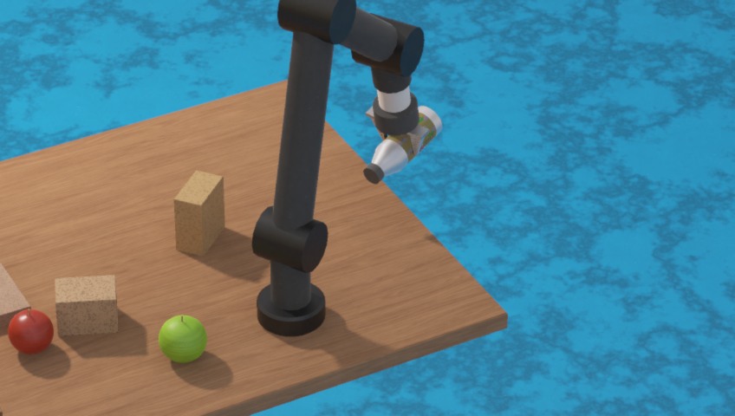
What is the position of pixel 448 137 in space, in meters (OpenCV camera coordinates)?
(0.166, -0.144, 5.278)

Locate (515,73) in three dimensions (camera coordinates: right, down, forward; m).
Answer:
(0.313, -0.286, 5.476)

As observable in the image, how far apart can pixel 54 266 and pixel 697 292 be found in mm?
1496

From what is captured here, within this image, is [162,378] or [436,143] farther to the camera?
[436,143]

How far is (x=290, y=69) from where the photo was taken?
3542 mm

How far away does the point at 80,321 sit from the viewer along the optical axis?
368.9 centimetres

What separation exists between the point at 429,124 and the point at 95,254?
541 millimetres

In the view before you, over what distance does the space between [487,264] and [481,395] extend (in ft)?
1.276

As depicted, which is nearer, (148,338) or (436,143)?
(148,338)

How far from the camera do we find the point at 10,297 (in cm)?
373.9

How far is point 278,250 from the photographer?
362.8cm

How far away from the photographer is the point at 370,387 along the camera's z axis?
4.629 m

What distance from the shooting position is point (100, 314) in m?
3.685

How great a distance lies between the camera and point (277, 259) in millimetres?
3641

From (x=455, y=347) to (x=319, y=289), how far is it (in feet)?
3.342

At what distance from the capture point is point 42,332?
3636 millimetres

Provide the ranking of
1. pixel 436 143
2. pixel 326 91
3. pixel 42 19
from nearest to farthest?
pixel 326 91
pixel 436 143
pixel 42 19

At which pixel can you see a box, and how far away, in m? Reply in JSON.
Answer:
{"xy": [199, 213], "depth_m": 3.812}
